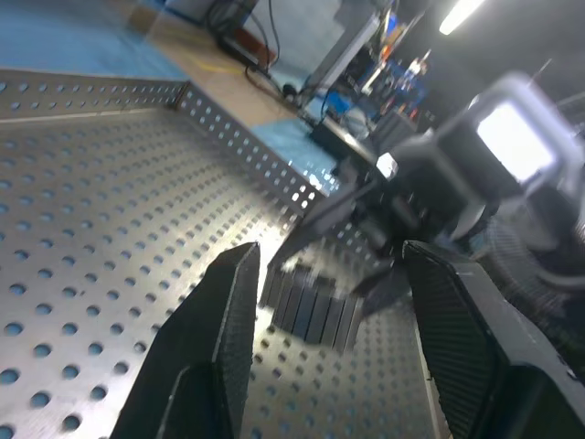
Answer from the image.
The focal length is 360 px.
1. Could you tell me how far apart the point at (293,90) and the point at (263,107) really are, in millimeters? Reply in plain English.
A straight line from the point at (293,90) to the point at (263,107) would be 266 mm long.
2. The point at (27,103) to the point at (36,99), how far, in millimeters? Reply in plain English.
The distance of the point at (27,103) from the point at (36,99) is about 6 mm.
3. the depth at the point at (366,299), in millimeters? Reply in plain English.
From where the picture was taken, the point at (366,299) is about 171 mm away.
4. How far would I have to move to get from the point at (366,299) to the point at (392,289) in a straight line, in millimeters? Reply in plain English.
The 3D distance between the point at (366,299) and the point at (392,289) comes to 18 mm.
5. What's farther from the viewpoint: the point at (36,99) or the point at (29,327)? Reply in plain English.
Between the point at (36,99) and the point at (29,327), the object deeper in the scene is the point at (36,99).
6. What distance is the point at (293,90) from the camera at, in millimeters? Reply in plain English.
The distance between the lens and the point at (293,90) is 945 mm.
